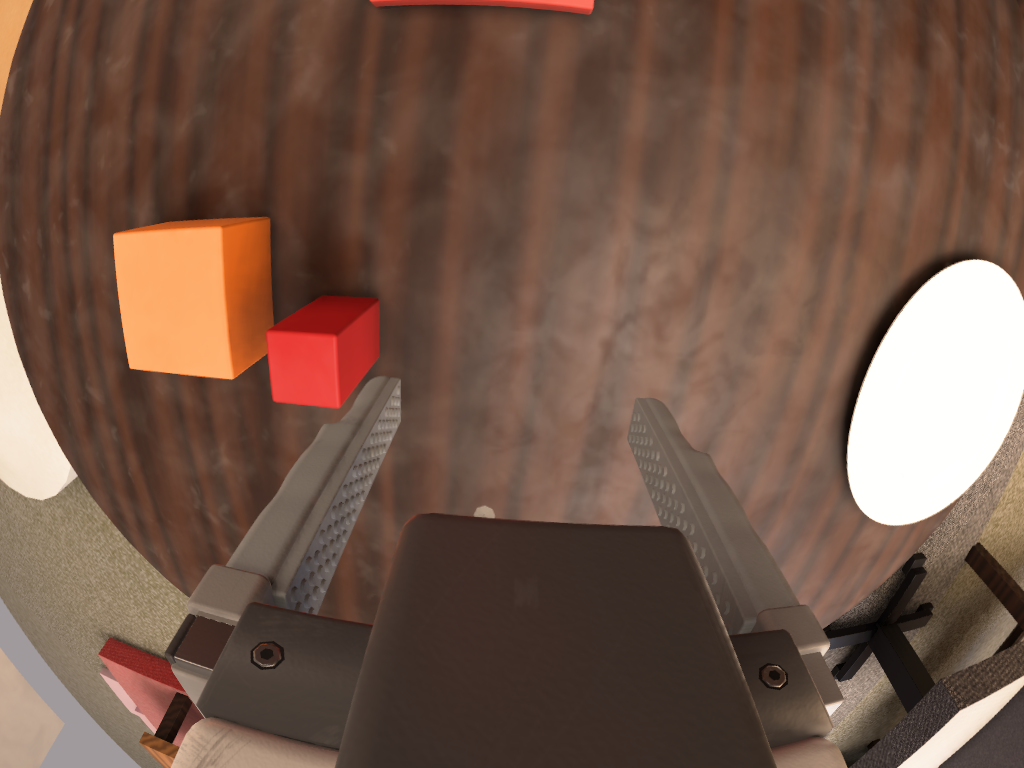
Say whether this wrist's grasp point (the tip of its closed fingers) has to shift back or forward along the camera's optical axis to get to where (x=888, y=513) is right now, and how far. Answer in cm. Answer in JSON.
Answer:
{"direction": "forward", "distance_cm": 18.1}

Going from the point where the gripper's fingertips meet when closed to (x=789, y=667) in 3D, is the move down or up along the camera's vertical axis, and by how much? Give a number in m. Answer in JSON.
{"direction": "down", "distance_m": 0.031}

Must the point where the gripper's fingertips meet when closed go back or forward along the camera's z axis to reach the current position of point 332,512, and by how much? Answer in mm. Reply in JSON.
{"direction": "back", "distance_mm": 71}

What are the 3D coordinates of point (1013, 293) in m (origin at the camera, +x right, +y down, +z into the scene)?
(0.449, -0.081, 0.264)

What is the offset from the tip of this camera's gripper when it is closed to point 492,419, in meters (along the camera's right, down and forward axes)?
(-0.015, 0.015, 0.159)

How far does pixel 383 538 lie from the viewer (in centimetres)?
37.1

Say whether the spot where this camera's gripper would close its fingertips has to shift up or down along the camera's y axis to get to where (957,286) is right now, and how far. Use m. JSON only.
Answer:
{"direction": "up", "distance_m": 0.086}

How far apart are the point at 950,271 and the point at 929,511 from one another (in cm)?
24.7

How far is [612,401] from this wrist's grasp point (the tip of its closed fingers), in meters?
0.166

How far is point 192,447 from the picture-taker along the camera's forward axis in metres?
0.344

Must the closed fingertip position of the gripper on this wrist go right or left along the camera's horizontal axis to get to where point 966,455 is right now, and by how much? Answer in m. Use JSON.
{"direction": "right", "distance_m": 0.451}

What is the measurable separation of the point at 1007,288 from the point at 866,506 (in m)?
0.242

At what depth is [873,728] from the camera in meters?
1.522

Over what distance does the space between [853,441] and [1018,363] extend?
0.764 ft

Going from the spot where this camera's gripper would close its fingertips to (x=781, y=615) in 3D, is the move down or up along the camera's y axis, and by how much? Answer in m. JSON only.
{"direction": "down", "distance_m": 0.033}

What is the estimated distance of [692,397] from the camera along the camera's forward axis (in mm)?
319

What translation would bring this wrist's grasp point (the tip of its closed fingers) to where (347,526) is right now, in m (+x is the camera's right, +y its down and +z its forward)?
(-0.041, 0.026, -0.059)

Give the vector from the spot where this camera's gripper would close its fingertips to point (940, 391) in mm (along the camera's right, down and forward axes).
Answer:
(372, -2, 140)

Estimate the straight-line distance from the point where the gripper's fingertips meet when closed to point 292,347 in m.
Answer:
0.127

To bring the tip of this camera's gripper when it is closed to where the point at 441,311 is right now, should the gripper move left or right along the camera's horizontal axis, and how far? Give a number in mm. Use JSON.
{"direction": "left", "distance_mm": 46}
